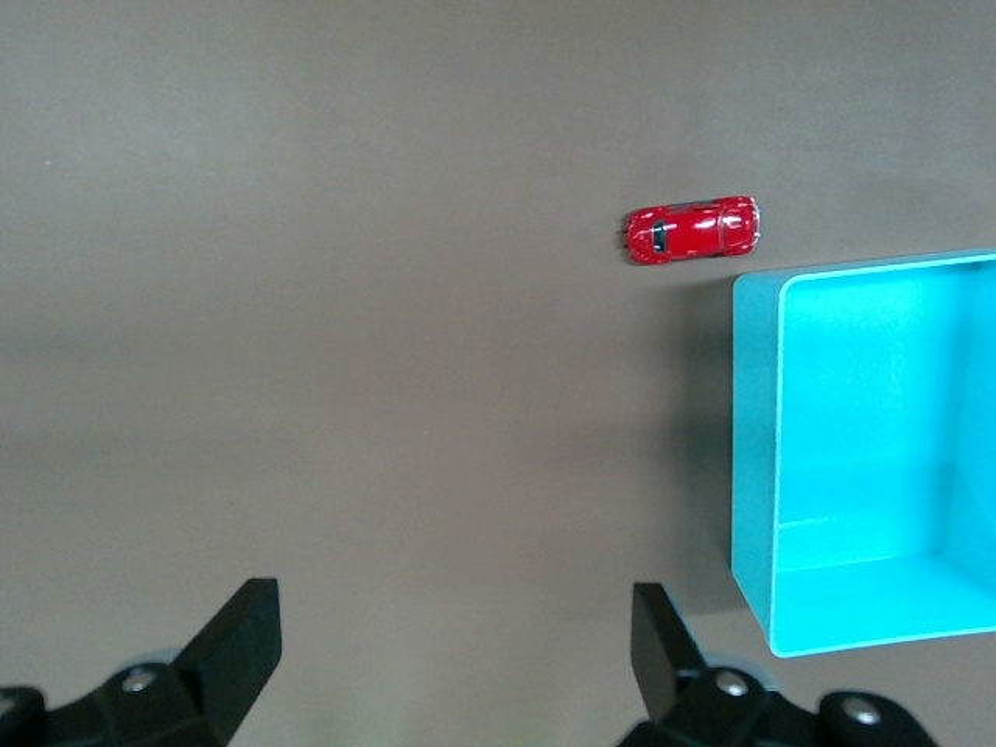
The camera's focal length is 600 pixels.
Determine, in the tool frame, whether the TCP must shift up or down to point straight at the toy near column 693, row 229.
Up.
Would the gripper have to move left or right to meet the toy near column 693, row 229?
Right.
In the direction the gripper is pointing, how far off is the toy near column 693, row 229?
Approximately 13.2 in.
